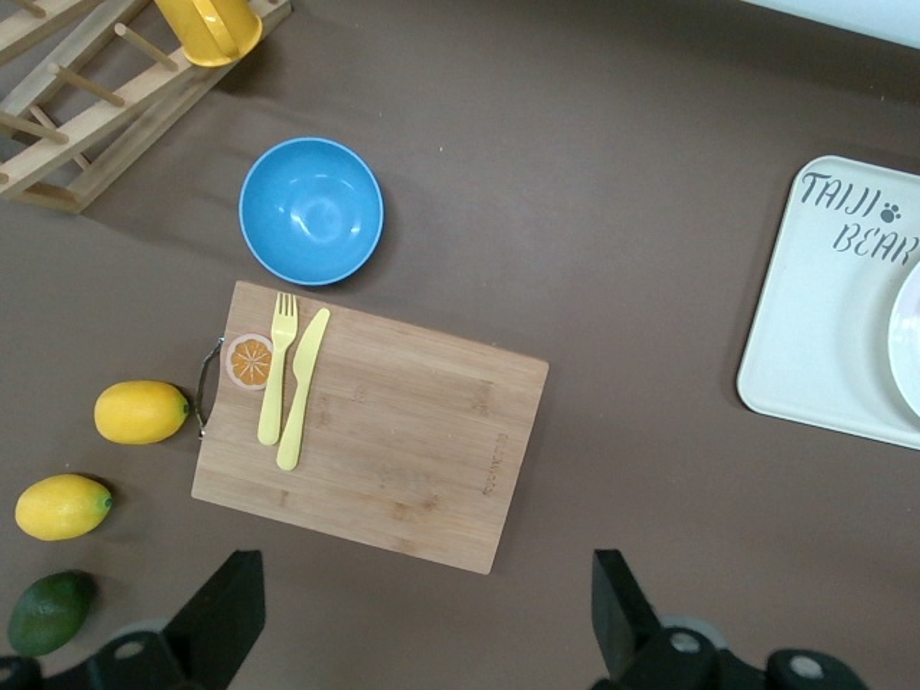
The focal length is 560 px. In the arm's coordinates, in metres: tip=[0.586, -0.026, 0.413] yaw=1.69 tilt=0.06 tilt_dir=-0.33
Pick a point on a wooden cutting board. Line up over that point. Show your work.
Wooden cutting board: pixel (420, 413)
Where the gripper would land: (465, 354)
Error right in the image ≈ -0.048 m
Error up in the image ≈ -0.060 m
Image right, in the arm's axes = (cos(yaw), sin(yaw)) = (cos(1.69), sin(1.69)) = (-0.119, 0.993)
Image up, in the arm's axes = (-sin(yaw), cos(yaw)) = (-0.993, -0.119)
Move = error right · image right + error up · image up = -0.048 · (-0.119, 0.993) + (-0.060) · (-0.993, -0.119) = (0.065, -0.041) m
Goal = tip + move = (0.586, -0.026) + (0.065, -0.041) = (0.651, -0.067) m
Length of the move = √(0.065² + (-0.041)²) = 0.077 m
Lined up already (within 0.02 m)? 0.077 ≥ 0.02, so no
